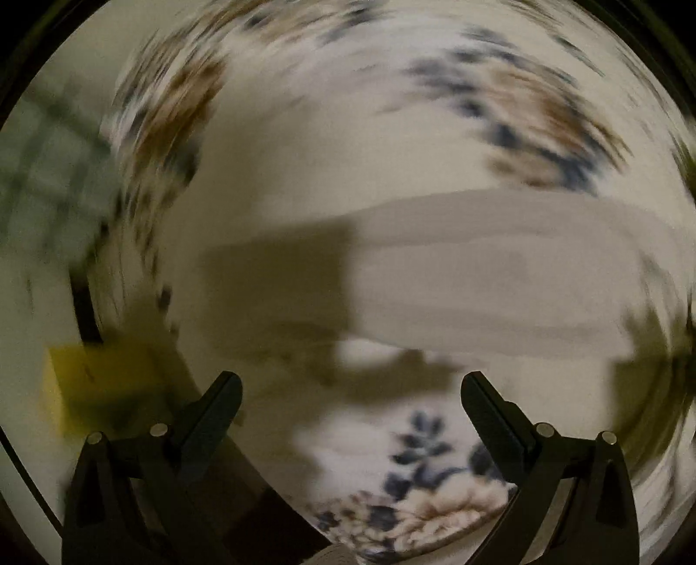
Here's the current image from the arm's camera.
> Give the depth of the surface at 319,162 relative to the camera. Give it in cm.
Approx. 12.9 centimeters.
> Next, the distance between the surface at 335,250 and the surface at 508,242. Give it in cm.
Approx. 8.1 centimeters.
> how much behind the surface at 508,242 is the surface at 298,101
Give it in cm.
Approx. 3.2 centimeters.
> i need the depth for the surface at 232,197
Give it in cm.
Approx. 14.6 centimeters.
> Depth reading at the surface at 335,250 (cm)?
Approx. 12.8 centimeters.
